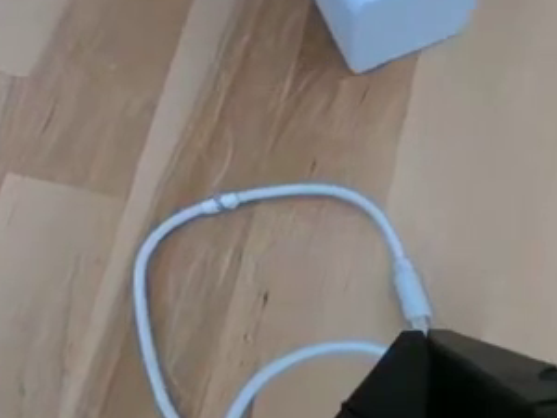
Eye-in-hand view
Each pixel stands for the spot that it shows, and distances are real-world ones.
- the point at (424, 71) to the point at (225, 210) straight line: 0.089 meters.
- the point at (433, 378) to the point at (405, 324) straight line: 0.116 meters.
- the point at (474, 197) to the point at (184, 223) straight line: 0.102 meters.
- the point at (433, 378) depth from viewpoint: 0.085 meters.
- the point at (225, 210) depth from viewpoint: 0.214 meters.
